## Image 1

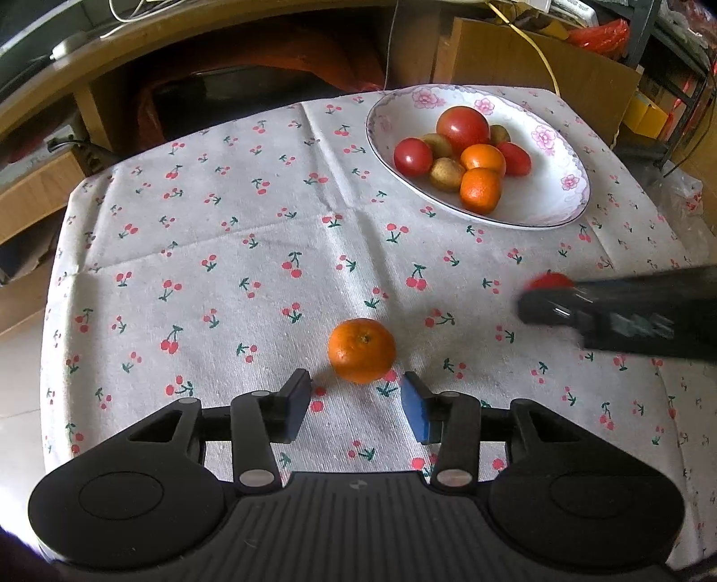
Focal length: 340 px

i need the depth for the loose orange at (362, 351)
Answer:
The loose orange at (362, 351) sits about 15.2 centimetres away.
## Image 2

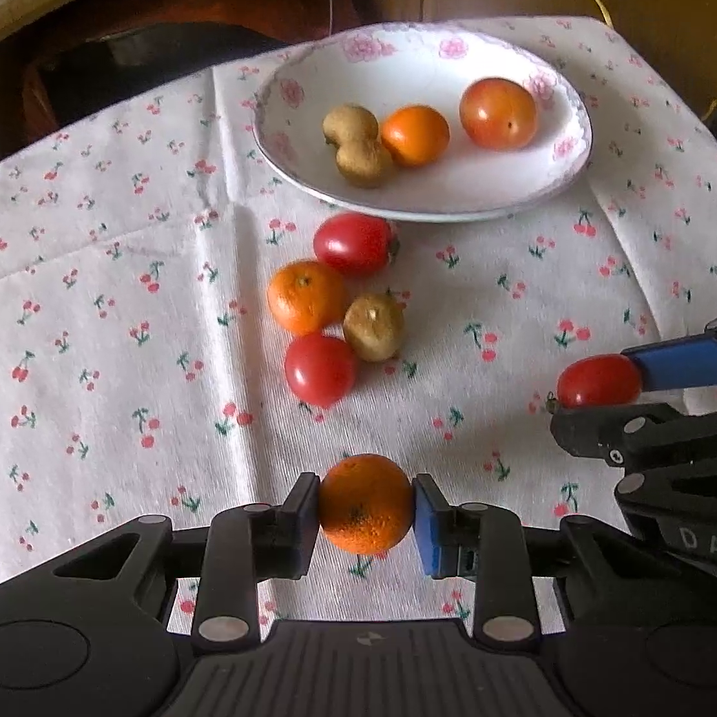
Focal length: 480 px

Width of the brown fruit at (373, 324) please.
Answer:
2.4 centimetres or so.
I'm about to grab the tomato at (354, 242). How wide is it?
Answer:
3.5 centimetres
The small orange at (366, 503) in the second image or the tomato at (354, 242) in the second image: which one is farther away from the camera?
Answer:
The tomato is deeper.
